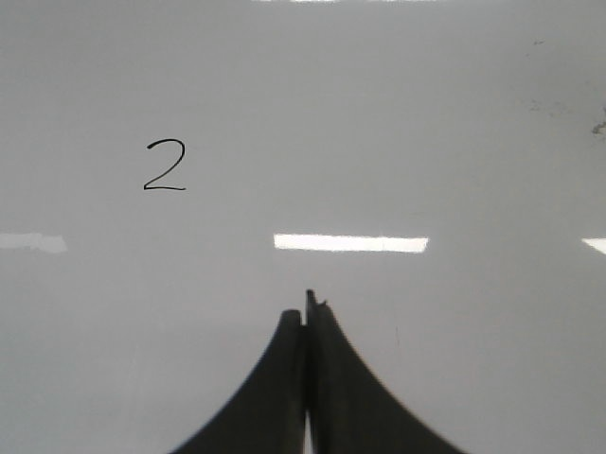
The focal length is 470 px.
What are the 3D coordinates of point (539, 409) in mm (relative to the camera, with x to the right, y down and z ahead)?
(176, 142, 347)

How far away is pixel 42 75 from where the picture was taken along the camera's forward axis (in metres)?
0.402

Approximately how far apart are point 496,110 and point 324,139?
5.63 inches

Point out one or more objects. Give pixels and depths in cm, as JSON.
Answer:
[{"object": "whiteboard", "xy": [426, 141], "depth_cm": 38.2}]

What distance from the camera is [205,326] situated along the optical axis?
36.4cm

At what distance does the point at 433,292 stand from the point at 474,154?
11.7 centimetres

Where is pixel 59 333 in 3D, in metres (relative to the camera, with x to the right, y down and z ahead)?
(-0.188, 0.092, 0.367)

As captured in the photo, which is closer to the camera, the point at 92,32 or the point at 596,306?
the point at 596,306

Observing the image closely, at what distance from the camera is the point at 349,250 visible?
0.370 metres

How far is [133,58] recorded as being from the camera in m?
0.402

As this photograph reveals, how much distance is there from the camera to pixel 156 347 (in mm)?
363

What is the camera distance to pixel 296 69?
0.396 metres

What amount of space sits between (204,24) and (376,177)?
199 millimetres

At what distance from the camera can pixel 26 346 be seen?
0.367 m

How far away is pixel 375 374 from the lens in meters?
0.354

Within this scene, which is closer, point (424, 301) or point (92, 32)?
point (424, 301)

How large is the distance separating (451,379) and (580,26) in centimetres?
31.1
